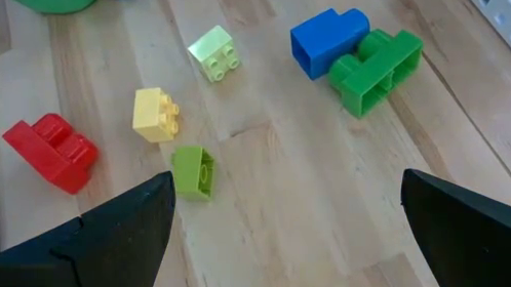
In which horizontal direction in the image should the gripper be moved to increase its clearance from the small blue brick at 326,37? left
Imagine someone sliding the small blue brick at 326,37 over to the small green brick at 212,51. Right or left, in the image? left
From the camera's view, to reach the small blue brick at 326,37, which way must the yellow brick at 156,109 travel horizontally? right
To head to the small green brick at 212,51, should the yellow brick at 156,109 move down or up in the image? up
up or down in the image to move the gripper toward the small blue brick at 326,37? up
